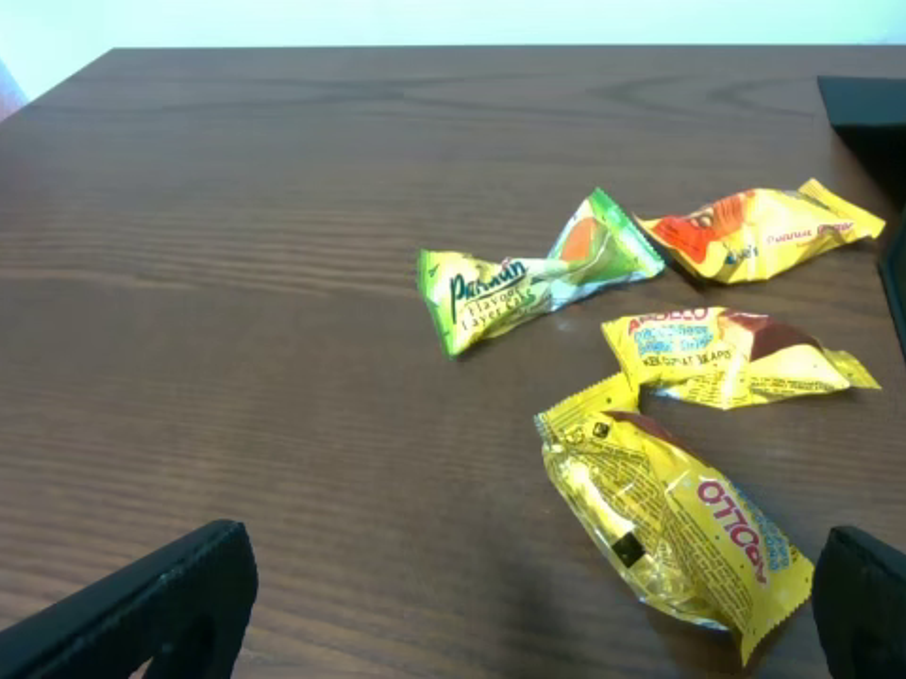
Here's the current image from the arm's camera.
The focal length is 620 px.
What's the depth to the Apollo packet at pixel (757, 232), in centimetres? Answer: The camera is 31.1 cm from the Apollo packet at pixel (757, 232).
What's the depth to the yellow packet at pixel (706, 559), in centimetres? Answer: The camera is 20.0 cm from the yellow packet at pixel (706, 559).
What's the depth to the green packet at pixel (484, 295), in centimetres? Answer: The camera is 29.3 cm from the green packet at pixel (484, 295).
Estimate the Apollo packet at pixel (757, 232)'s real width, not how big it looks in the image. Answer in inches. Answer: I'd say 1.7 in.
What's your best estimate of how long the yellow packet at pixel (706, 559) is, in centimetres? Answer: Best guess, 10.5 cm.
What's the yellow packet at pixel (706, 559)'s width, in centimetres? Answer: I'd say 5.0 cm.
